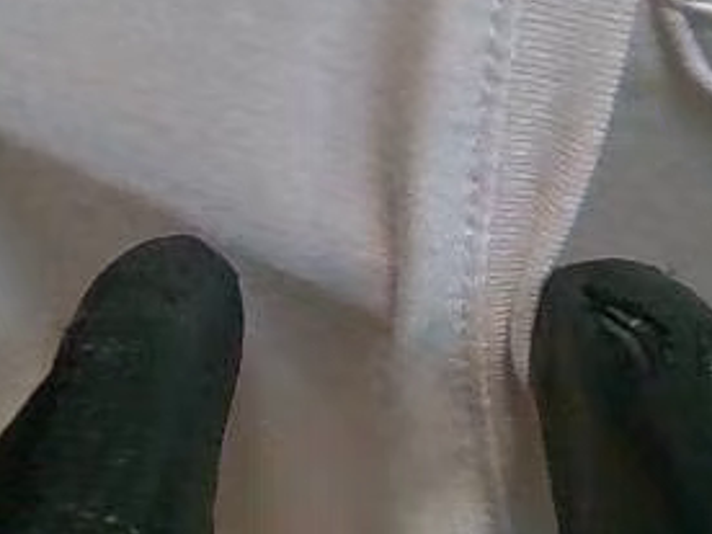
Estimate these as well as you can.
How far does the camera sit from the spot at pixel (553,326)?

8.8 centimetres

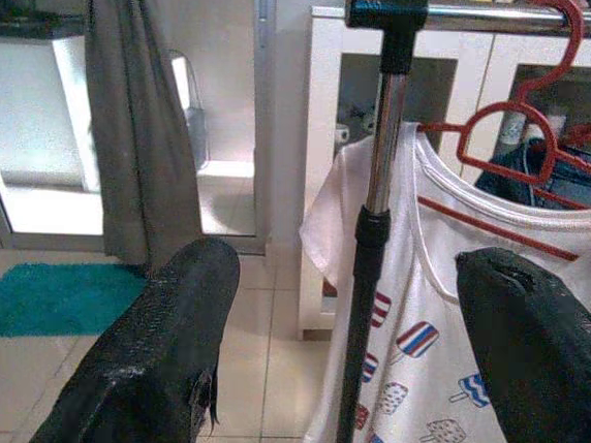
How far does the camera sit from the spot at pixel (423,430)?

51.0 centimetres

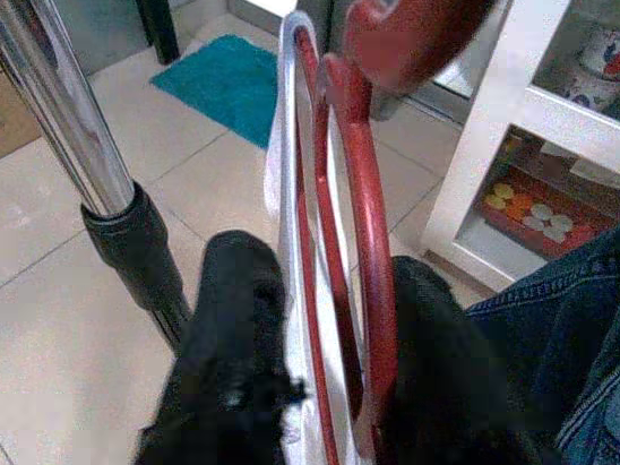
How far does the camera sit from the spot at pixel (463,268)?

95.8 centimetres

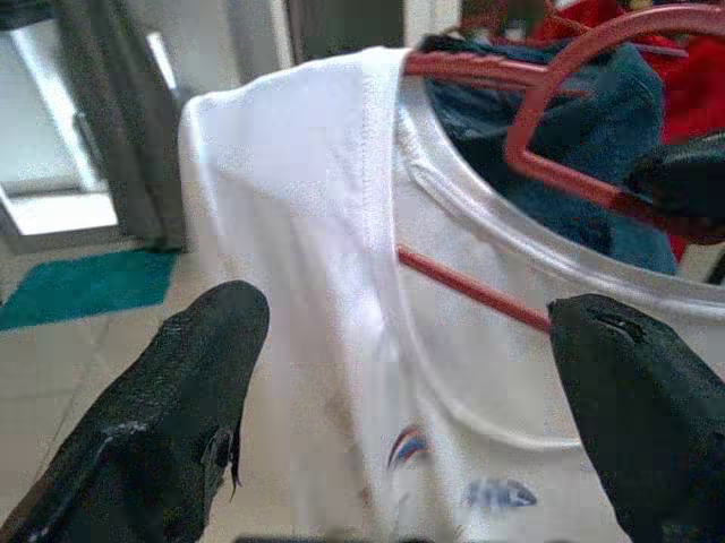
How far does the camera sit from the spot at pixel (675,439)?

6.5 centimetres

